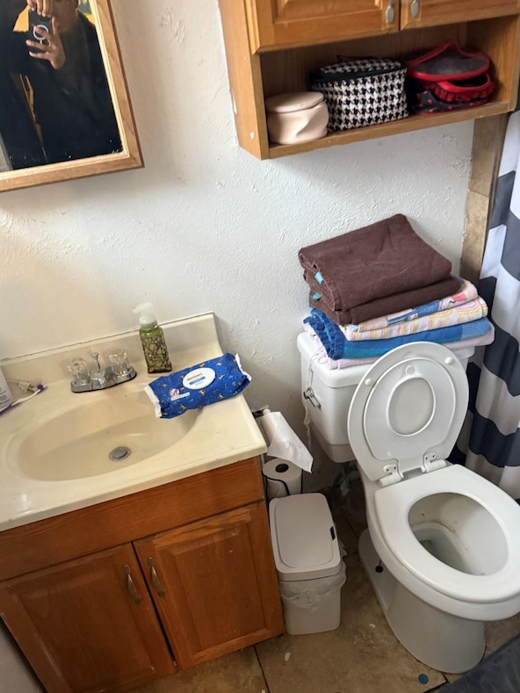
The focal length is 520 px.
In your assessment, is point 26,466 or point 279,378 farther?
point 279,378

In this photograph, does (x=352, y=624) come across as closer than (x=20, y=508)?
No

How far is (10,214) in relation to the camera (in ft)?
3.72

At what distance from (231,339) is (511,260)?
30.5 inches

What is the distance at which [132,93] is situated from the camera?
1089 mm

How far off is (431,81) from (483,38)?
0.61ft

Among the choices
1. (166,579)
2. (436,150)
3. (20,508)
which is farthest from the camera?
(436,150)

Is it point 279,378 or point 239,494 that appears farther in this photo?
point 279,378

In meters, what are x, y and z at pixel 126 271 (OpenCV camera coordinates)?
(-0.33, -0.18, 1.26)

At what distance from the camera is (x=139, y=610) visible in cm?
116

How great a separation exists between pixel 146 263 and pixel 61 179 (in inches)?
11.1

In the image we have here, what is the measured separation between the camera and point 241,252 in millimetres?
1320

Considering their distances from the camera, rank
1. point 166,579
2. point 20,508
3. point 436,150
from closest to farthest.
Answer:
point 20,508 < point 166,579 < point 436,150

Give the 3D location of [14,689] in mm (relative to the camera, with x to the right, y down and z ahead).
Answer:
(-519, 726, 1091)

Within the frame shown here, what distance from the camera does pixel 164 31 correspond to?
1.06m

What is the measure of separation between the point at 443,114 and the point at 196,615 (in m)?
1.28

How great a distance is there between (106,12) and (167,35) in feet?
0.45

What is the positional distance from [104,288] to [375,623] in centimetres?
119

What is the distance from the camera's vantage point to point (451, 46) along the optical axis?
46.6 inches

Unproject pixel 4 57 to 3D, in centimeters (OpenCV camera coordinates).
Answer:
(-48, -54, 96)

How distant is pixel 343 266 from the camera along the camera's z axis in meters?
1.28

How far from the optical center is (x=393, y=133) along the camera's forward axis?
1117 mm

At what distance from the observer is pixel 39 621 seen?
109 cm
